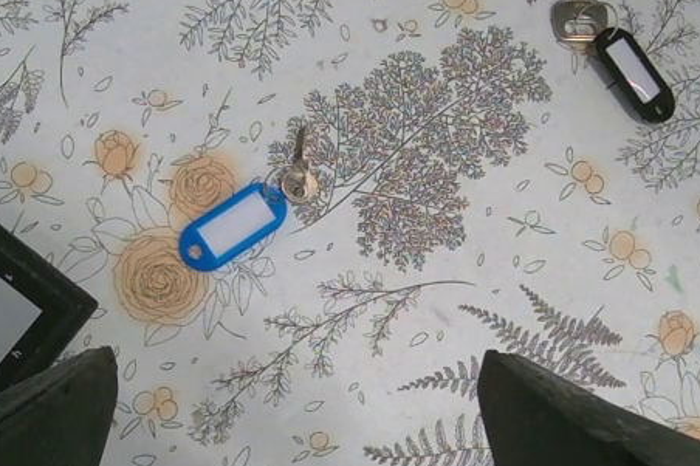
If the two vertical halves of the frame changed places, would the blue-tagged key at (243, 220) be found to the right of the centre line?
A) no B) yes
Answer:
B
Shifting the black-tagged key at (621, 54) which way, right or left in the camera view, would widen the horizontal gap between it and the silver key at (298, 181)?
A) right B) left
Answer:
A
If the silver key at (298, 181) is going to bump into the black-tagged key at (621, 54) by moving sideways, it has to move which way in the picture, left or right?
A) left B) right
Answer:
B
